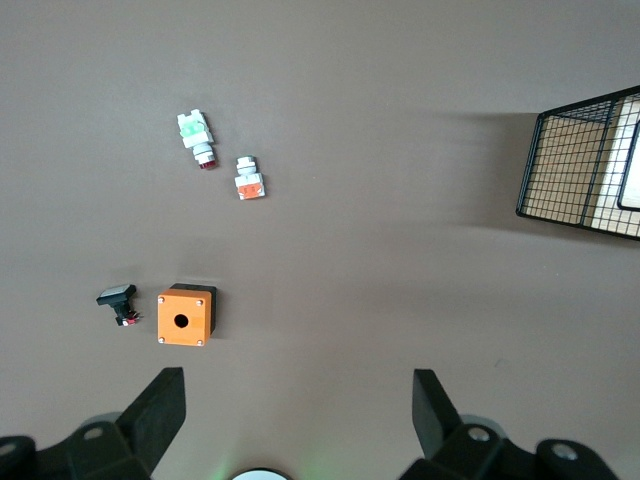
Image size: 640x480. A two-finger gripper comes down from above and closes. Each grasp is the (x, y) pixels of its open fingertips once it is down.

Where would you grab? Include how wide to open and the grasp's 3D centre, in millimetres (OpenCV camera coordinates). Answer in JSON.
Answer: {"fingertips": [[231, 180], [269, 174]], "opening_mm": 59, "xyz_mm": [-111, -102, 595]}

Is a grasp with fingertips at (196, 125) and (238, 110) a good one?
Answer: No

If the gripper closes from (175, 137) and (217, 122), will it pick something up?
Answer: Yes

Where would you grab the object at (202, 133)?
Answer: [[182, 146], [218, 134]]

